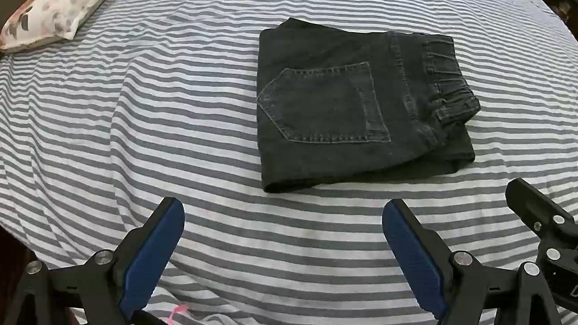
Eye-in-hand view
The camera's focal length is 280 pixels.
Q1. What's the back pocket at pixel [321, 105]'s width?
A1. 130 millimetres

